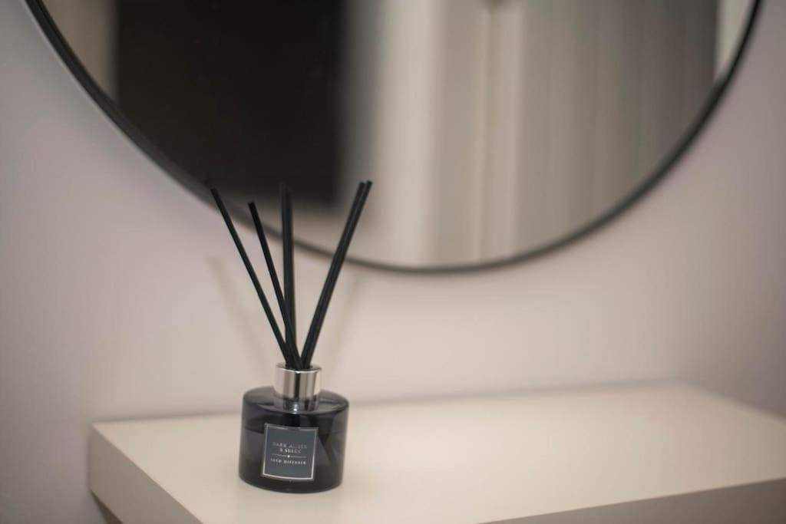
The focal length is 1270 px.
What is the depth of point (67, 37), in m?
0.89
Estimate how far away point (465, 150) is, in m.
1.04
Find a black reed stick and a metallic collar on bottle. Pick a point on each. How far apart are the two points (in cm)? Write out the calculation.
Black reed stick: pixel (334, 273), depth ≈ 84.8 cm
Metallic collar on bottle: pixel (296, 383), depth ≈ 81.8 cm
Gap across the image ≈ 7.4 cm
Depth gap = 84.8 − 81.8 = 3.0 cm
Distance = √(gap across the image² + depth gap²) = √(7.4² + 3.0²) = 8.0 cm
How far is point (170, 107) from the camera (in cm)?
91.9
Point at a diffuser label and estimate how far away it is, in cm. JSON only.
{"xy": [289, 453], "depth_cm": 80.5}
